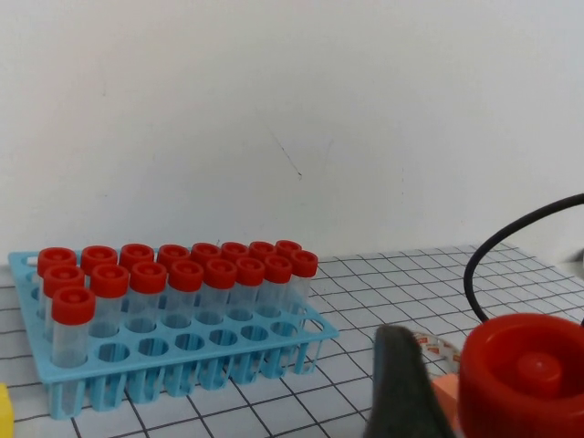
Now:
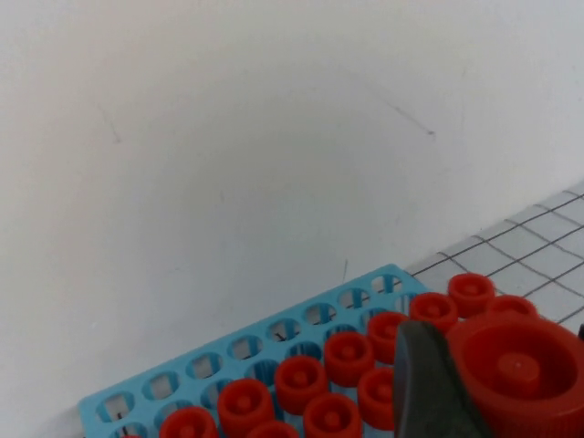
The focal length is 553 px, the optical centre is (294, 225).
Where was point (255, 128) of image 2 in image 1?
[186, 119]
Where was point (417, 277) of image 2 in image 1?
hidden
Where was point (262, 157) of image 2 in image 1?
[183, 140]
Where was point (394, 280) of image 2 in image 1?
hidden
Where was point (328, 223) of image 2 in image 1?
[212, 203]
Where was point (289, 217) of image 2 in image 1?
[188, 188]
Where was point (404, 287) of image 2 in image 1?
hidden
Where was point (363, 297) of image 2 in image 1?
hidden
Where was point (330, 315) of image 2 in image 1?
hidden
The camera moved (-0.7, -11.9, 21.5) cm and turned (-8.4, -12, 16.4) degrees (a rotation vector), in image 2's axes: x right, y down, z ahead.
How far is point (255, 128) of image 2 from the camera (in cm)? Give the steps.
In image 1: (186, 119)
Lens distortion: small
Without the rotation = (186, 119) rotated by (8.4, 12, -16.4) degrees = (263, 56)
Disparity in y = 56 − 128 = -72 px
Pixels from centre = 56 − 225 = -169 px
Depth = (focal length × move down − pixels from centre × move ahead) / disparity = (553 × (-11.9) − (-169) × 21.5) / (-72) = (-6580.7 − (-3633.5)) / (-72) = -2947.2 / (-72) = 40.9 cm
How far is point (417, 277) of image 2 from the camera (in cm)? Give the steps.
In image 1: hidden, so can't triangulate
Depth by eye ≈ 56.5 cm
